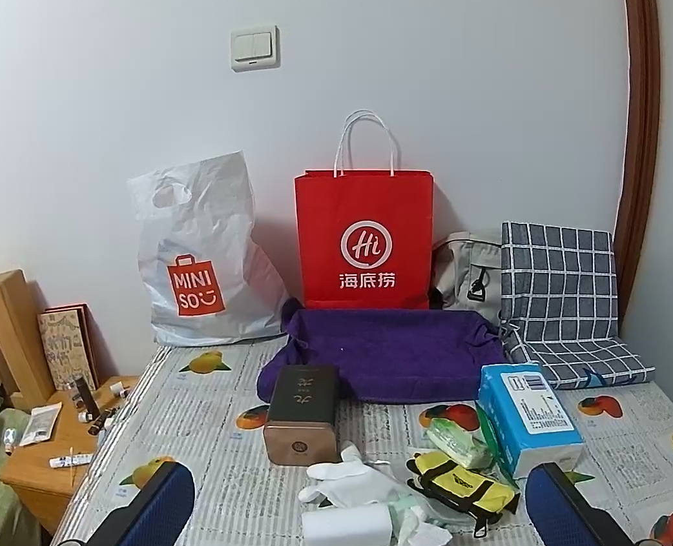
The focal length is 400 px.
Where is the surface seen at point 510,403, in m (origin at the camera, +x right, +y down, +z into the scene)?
(0.209, 0.151, 0.424)

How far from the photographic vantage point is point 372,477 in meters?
0.36

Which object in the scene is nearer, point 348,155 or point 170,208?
point 170,208

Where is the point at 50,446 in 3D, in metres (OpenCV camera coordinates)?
(-0.636, 0.335, 0.640)

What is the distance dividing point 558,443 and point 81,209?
974mm

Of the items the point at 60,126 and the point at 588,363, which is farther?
the point at 60,126

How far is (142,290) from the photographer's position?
0.83 metres

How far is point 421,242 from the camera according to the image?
0.67 meters

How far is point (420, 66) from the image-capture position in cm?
67.2

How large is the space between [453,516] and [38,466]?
0.81 m

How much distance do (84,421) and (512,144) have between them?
42.71 inches

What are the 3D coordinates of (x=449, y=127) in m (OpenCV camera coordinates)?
(0.210, -0.289, 0.712)

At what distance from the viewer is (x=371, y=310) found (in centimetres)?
70.6

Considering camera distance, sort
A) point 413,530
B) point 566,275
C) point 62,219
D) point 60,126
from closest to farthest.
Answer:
point 413,530
point 566,275
point 60,126
point 62,219

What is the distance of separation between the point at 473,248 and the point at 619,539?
66.5 centimetres

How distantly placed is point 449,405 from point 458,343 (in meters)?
0.16

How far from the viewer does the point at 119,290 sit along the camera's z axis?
0.83 metres

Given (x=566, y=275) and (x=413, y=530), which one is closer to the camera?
(x=413, y=530)

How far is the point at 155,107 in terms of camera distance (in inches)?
27.22

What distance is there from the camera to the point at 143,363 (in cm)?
89.3

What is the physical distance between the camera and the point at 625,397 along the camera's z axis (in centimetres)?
49.0

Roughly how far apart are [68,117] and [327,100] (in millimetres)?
566

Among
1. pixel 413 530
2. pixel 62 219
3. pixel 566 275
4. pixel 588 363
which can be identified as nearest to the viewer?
pixel 413 530
